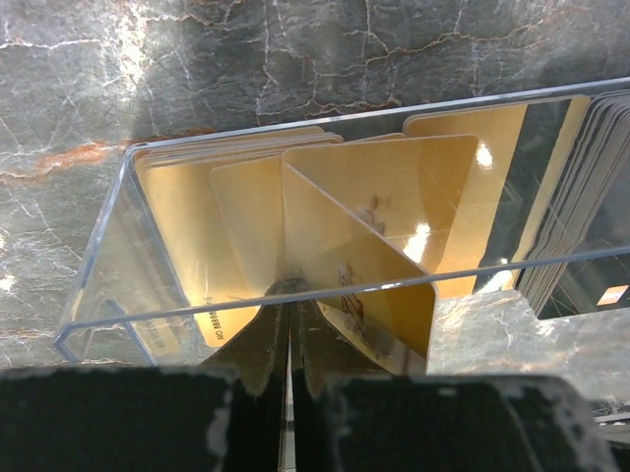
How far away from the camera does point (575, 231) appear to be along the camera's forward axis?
15.2cm

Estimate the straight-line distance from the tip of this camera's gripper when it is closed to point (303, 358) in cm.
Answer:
6.8

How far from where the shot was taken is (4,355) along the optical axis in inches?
6.90

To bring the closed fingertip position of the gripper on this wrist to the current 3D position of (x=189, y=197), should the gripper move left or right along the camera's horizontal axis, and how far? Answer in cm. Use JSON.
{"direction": "left", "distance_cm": 2.8}

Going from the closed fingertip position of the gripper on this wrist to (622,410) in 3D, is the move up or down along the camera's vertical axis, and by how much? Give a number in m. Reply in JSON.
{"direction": "down", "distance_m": 0.114}

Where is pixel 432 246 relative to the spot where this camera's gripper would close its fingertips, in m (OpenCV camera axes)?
(0.049, -0.015, 0.002)

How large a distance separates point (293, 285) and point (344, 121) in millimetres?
52

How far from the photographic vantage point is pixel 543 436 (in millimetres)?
31

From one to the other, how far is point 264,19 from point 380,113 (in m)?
0.041

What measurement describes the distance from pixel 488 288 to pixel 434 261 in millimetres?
52

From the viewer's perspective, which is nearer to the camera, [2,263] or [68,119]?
[68,119]

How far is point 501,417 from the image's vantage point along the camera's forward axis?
0.032 m

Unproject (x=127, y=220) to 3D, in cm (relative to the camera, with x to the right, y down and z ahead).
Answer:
(-5.9, -0.5, 13.0)

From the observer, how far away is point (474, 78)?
121mm

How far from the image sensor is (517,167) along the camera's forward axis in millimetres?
138

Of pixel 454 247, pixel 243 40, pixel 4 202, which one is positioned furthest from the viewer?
pixel 454 247

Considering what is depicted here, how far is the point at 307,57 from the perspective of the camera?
11.0cm

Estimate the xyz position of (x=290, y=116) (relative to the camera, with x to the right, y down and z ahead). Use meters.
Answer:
(-0.007, -0.034, 0.121)

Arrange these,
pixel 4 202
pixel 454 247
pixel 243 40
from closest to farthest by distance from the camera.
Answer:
pixel 243 40
pixel 4 202
pixel 454 247

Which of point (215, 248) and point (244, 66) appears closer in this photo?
point (244, 66)

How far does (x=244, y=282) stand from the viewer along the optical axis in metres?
0.143

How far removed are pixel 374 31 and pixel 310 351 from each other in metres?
0.080

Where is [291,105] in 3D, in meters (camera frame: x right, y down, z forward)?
(-0.007, -0.036, 0.118)

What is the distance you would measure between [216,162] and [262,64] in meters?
0.030

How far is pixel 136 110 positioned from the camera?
11.2 cm

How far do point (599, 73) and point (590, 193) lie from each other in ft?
0.121
